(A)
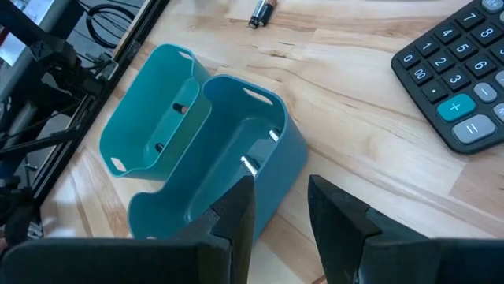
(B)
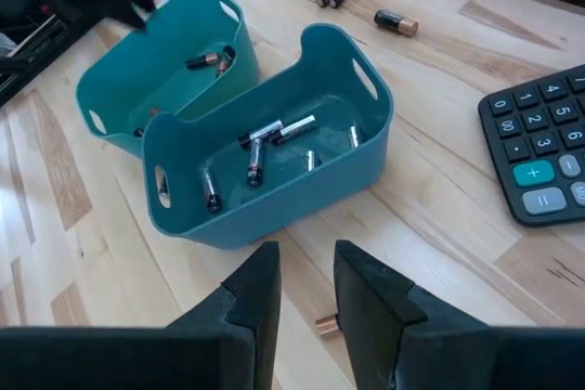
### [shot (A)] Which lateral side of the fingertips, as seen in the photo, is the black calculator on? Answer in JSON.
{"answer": "right"}

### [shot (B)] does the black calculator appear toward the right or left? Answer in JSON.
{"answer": "right"}

